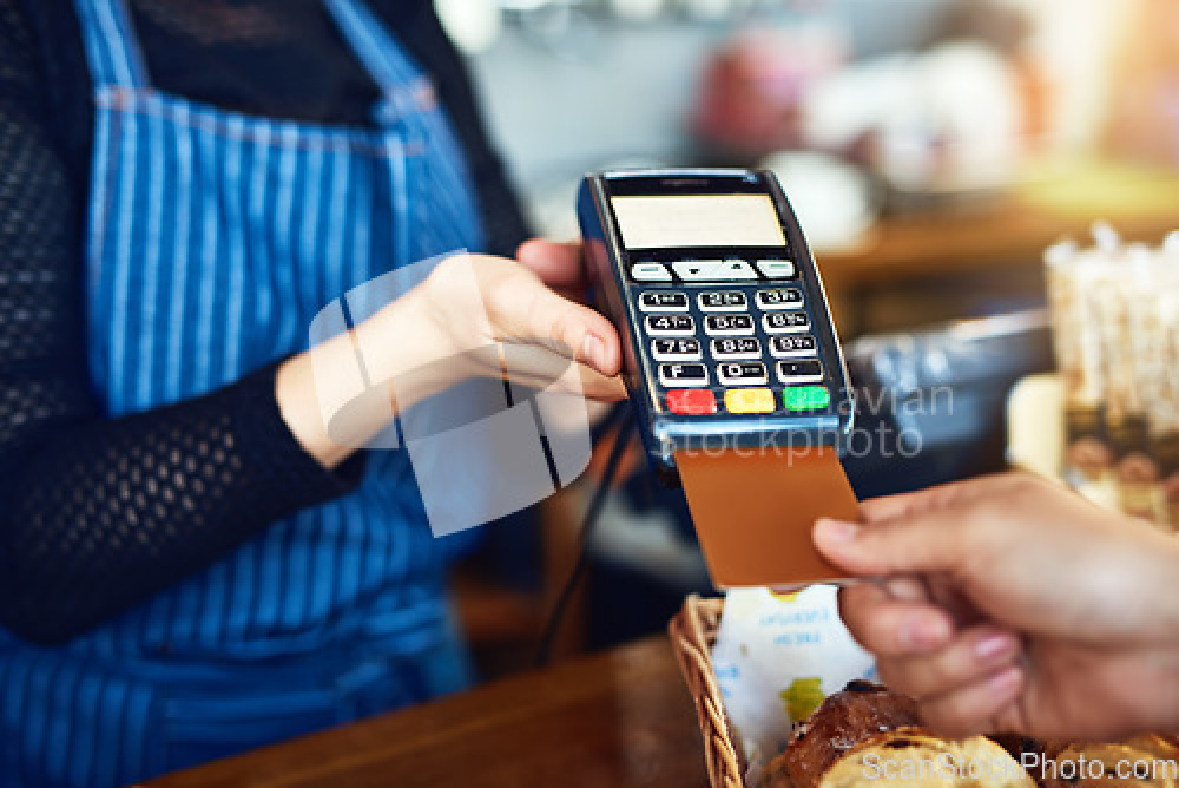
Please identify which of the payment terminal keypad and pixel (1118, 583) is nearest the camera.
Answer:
Pixel (1118, 583)
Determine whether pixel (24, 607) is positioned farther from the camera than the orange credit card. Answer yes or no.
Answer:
Yes
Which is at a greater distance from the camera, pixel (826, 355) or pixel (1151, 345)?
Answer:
Pixel (1151, 345)
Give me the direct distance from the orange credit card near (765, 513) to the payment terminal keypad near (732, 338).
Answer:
~8.0 cm
